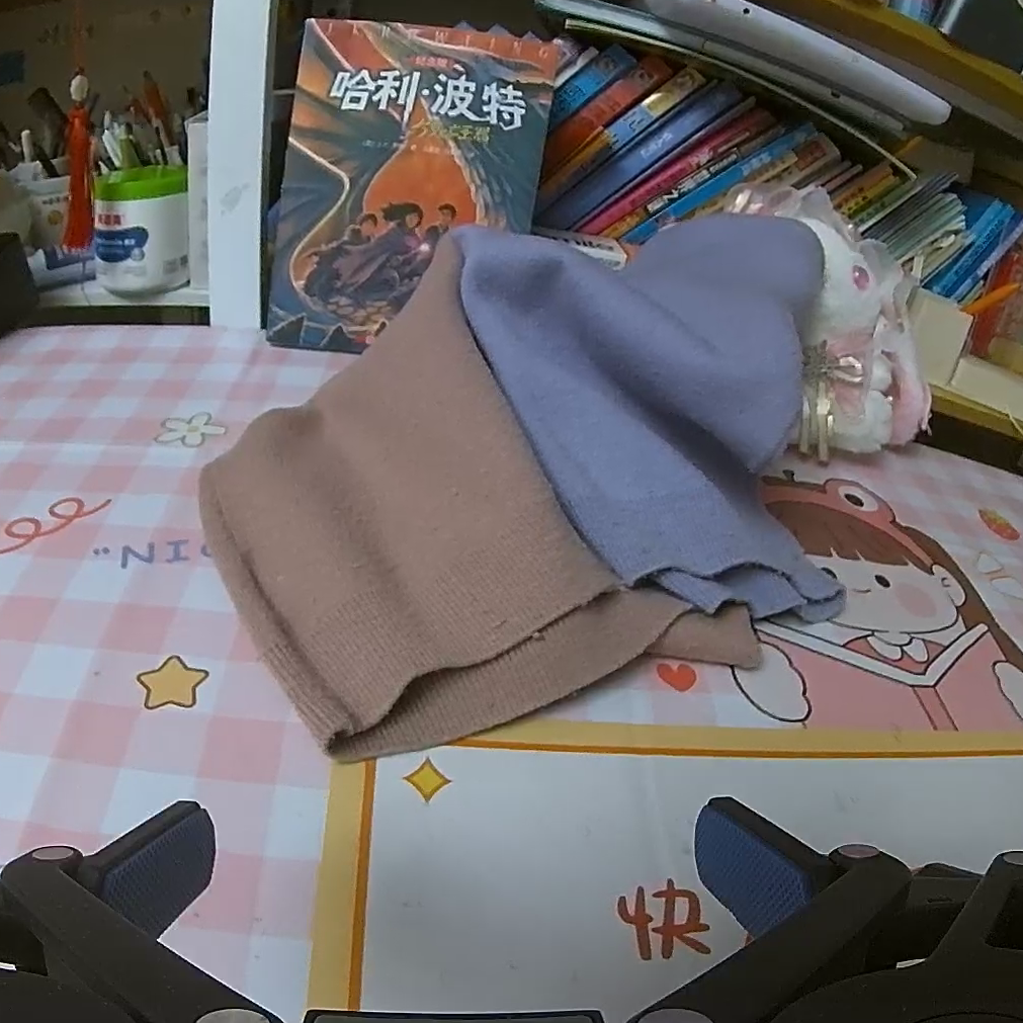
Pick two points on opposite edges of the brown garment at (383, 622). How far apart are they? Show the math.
Real span ≈ 12.0 cm
Endpoints: (290, 696), (551, 491)
Span in the image = √((551 - 290)² + (696 - 491)²) = 332 px
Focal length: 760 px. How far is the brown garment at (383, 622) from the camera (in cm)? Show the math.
Depth = focal length · real span / span in the image = 760 · 12.0 / 332 = 27.5 cm
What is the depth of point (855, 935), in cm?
7.2
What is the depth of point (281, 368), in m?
0.456
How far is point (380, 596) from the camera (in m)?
0.267
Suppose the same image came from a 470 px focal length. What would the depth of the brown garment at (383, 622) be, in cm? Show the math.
Depth = focal length · real span / span in the image = 470 · 12.0 / 332 = 17.0 cm
